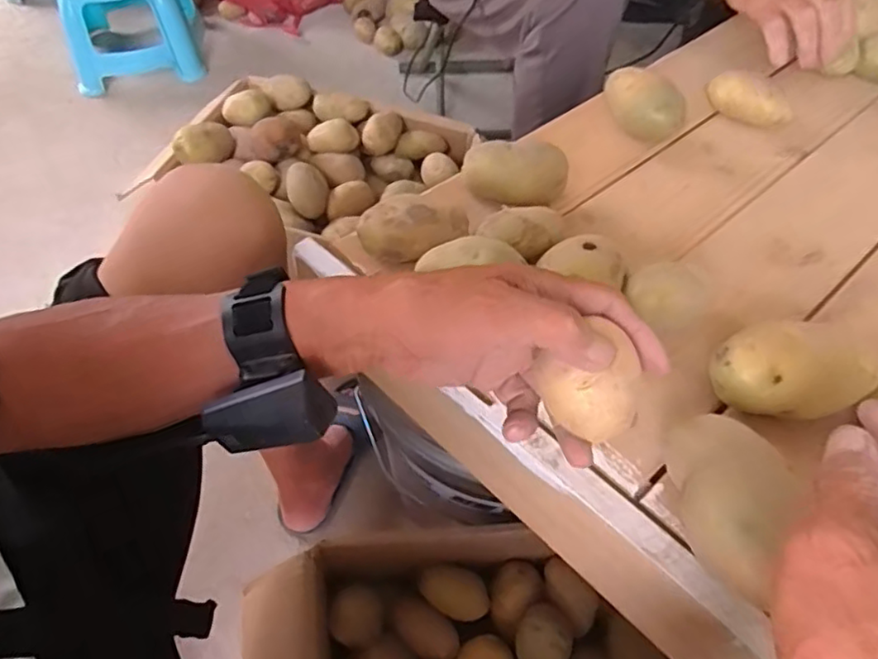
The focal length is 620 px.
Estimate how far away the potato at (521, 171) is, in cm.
52.3
